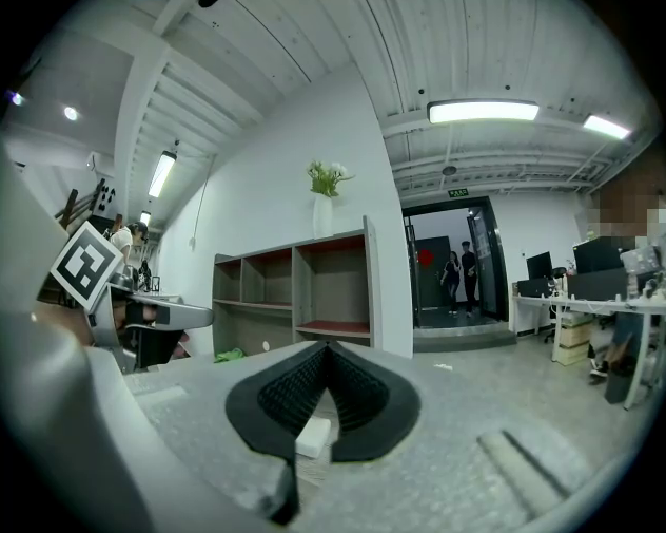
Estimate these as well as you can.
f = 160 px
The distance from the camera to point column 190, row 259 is 138 centimetres.
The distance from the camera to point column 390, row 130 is 132 centimetres.
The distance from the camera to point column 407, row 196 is 267 centimetres.
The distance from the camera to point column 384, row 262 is 51 centimetres.
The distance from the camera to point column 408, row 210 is 304 centimetres.
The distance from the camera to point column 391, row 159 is 192 centimetres.
